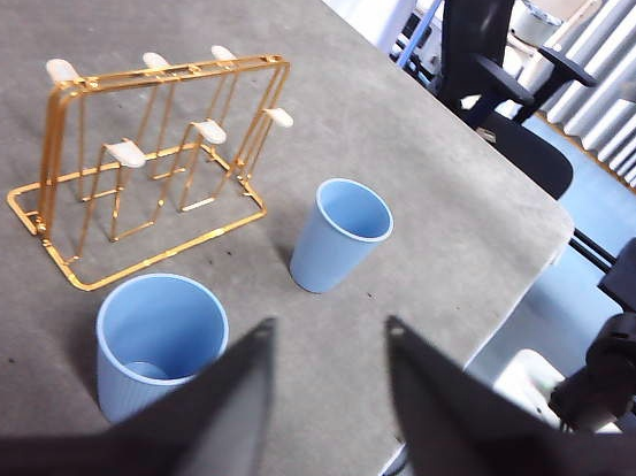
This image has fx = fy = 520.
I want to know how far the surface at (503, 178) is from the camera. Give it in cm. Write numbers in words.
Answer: Ninety-one centimetres
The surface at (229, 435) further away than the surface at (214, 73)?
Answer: No
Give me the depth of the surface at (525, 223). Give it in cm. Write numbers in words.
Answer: Eighty-four centimetres
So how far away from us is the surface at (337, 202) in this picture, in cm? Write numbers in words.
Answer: Fifty-four centimetres
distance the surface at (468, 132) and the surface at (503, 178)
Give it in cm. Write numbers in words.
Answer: Twelve centimetres
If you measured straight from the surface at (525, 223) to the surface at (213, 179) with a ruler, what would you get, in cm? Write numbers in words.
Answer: Fifty-one centimetres
